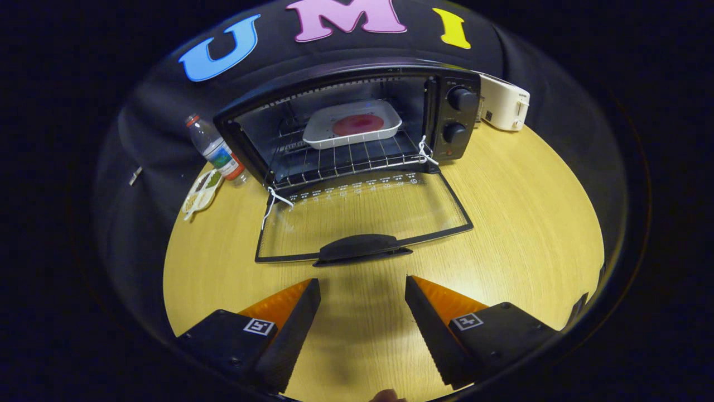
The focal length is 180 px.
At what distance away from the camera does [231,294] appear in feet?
0.633

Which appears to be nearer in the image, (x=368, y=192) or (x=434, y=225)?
(x=434, y=225)

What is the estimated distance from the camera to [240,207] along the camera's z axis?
311 mm

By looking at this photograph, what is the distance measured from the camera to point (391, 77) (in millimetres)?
149

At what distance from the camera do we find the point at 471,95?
146 mm

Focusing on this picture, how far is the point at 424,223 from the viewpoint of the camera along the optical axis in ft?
0.755

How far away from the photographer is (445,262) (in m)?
0.192

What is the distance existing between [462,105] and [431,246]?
0.680 ft

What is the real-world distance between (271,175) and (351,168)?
133 mm

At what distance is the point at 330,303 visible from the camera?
18.2 cm

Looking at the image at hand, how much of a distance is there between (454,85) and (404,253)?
24.8 cm

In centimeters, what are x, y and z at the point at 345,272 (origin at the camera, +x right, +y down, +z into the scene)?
(-2.1, 9.7, 20.7)

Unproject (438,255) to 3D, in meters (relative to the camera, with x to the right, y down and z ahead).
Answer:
(0.094, 0.073, 0.200)

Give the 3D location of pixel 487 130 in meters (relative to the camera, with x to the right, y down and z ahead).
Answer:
(0.345, -0.230, 0.363)

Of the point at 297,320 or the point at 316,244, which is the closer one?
the point at 297,320

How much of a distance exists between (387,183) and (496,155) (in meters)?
0.266

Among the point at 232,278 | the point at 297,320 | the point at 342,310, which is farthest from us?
the point at 232,278

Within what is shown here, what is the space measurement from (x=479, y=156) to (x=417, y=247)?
262 mm

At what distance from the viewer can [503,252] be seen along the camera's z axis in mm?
178

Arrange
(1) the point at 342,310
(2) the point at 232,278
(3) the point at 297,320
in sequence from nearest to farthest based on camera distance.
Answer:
(3) the point at 297,320 < (1) the point at 342,310 < (2) the point at 232,278

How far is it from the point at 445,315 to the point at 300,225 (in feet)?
0.773

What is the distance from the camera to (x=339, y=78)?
0.474 ft
